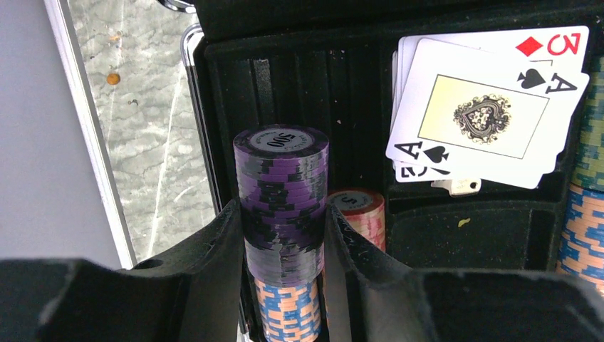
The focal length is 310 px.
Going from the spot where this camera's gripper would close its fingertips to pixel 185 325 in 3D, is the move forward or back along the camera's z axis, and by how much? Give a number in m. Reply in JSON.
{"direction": "back", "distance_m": 0.089}

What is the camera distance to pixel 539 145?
16.4 cm

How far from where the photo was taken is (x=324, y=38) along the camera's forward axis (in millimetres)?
140

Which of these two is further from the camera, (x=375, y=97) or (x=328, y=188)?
(x=328, y=188)

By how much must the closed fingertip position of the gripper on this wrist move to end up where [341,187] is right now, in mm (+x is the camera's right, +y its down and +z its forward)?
(32, -9, 46)

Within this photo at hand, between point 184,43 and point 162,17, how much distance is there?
48mm

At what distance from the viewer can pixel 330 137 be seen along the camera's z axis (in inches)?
7.35

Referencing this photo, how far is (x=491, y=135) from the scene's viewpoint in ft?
0.536

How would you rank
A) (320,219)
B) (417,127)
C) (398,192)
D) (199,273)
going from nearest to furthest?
(199,273), (320,219), (417,127), (398,192)

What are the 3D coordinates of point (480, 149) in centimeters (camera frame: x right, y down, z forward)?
(9.7, -1.2, 16.6)

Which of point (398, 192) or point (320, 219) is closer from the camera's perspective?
point (320, 219)

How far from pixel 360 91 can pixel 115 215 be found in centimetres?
20.9

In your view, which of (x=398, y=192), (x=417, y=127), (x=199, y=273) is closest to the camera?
(x=199, y=273)

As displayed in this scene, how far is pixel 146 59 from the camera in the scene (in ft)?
0.620

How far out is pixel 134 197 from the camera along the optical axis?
0.720 ft

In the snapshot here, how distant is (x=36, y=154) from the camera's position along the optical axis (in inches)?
7.87

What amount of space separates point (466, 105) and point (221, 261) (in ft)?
0.474

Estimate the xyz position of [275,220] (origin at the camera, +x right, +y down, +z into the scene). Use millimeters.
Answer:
(-10, 19, 125)

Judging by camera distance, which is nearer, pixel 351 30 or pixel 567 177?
pixel 351 30

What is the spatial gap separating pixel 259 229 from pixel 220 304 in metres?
0.047

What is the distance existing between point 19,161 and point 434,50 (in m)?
0.251

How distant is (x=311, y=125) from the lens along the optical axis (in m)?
0.183

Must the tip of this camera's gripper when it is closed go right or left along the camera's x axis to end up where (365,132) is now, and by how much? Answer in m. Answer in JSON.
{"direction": "right", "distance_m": 0.044}

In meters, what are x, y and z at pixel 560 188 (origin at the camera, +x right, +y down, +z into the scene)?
(0.148, 0.009, 0.173)

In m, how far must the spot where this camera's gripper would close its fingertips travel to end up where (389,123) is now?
0.072

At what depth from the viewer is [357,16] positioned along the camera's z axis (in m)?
0.140
